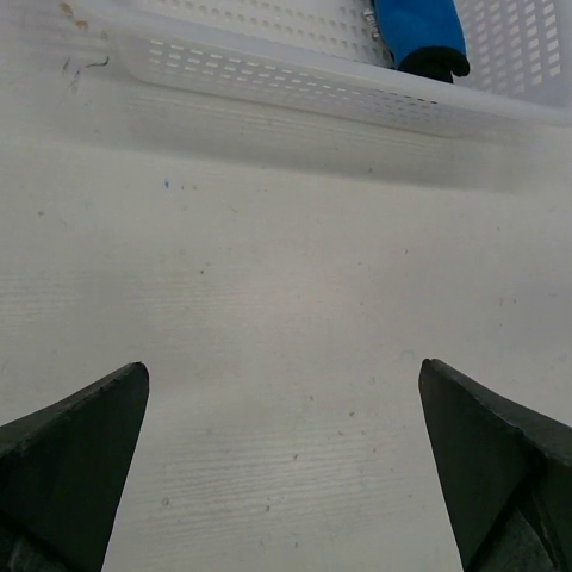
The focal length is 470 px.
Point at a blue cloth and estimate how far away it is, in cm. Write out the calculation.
Location: (412, 24)
Edges: (381, 35), (460, 25)
Size in pixels = sqrt((460 - 381)**2 + (35 - 25)**2) = 80 px
Actual size ~ 5.9 cm
Depth = focal length * actual size / size in pixels = 470 * 5.9 / 80 = 34.7 cm
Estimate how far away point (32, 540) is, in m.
0.083
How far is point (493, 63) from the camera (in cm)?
37.4
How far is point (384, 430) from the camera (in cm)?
33.9
